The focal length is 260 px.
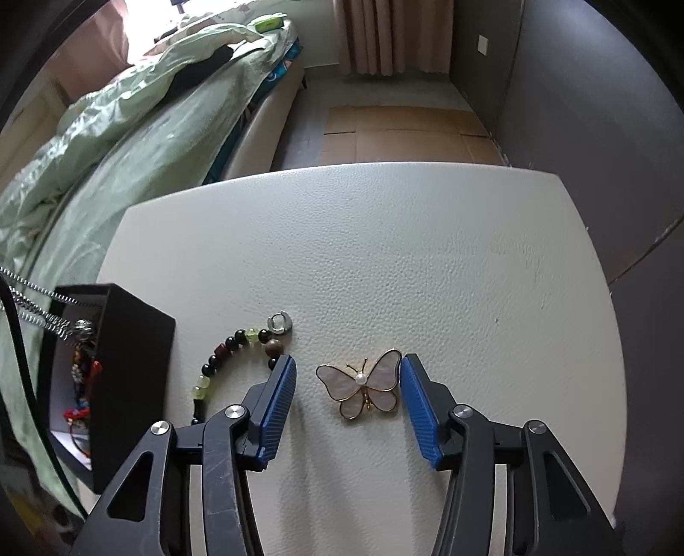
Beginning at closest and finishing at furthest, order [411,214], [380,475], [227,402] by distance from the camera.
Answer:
[380,475] → [227,402] → [411,214]

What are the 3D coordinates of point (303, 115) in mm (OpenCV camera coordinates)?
(-192, -812, 984)

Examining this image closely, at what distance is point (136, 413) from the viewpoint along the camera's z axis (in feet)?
0.33

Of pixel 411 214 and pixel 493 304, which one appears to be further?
pixel 411 214

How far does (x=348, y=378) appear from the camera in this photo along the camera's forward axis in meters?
0.12

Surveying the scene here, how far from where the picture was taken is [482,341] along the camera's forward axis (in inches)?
4.78

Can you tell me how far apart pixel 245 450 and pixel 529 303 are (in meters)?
0.15

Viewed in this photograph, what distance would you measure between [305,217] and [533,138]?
81.2 centimetres

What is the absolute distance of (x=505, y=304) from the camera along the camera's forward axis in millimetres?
126

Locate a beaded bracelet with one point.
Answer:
[231, 342]

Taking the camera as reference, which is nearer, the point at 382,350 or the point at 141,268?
the point at 382,350

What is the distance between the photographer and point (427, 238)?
14.9 centimetres

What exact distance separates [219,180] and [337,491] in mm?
532

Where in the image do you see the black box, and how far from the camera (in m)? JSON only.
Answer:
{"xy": [133, 372], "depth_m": 0.104}

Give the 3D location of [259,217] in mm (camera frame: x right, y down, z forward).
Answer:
(-60, -53, 171)

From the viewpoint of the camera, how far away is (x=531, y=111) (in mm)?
494

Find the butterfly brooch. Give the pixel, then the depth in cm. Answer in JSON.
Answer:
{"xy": [364, 387], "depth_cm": 12.0}

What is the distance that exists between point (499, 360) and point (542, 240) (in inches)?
3.53

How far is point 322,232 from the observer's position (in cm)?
15.9

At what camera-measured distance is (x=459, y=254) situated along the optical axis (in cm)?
14.2
